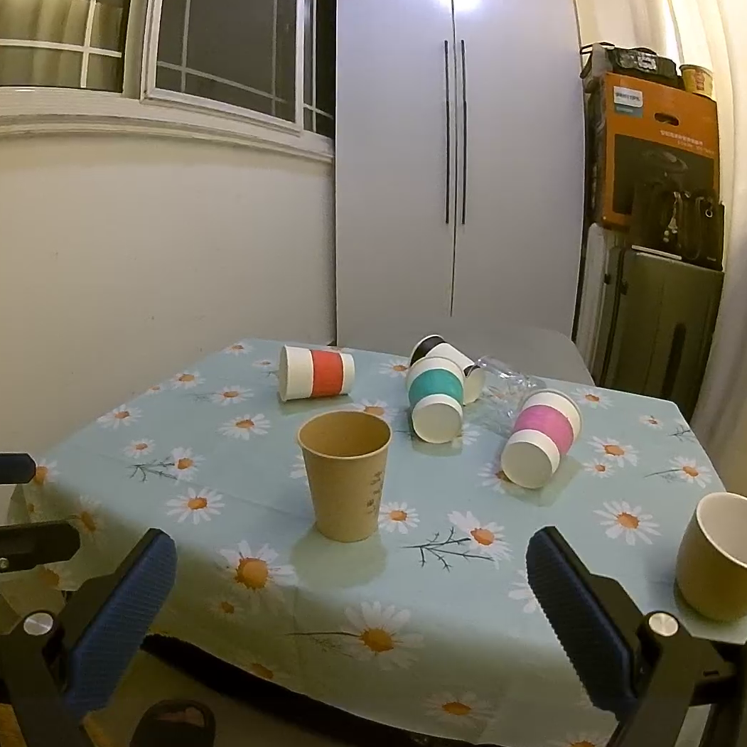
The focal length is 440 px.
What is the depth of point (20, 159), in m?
0.513
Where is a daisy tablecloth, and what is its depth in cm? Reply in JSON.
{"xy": [490, 588], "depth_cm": 28.4}
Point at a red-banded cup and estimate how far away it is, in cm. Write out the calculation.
Position in the image: (317, 382)
Edge pixels: (315, 347), (315, 398)
Size in pixels = 398 - 347 = 51 px
Actual size ~ 6.4 cm
Distance = focal length * actual size / size in pixels = 440 * 6.4 / 51 = 55.2 cm
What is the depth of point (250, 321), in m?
1.355
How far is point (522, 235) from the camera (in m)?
1.453
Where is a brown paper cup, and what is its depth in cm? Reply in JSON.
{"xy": [345, 475], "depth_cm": 29.8}
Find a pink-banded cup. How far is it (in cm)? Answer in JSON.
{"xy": [539, 436], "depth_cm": 37.4}
